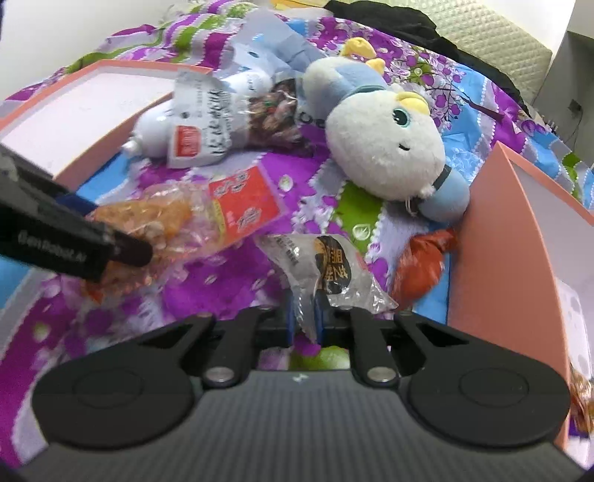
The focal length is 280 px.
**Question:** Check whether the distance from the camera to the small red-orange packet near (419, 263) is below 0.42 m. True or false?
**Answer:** True

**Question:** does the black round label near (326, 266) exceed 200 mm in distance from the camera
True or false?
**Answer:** False

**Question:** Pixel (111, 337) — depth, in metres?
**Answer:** Its depth is about 0.150 m.

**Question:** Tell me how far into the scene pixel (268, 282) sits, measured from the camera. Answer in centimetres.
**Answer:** 20.0 cm from the camera.

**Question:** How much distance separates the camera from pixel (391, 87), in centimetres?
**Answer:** About 32.3 cm from the camera.

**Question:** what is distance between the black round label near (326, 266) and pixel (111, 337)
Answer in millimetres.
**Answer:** About 158 mm, straight-line.

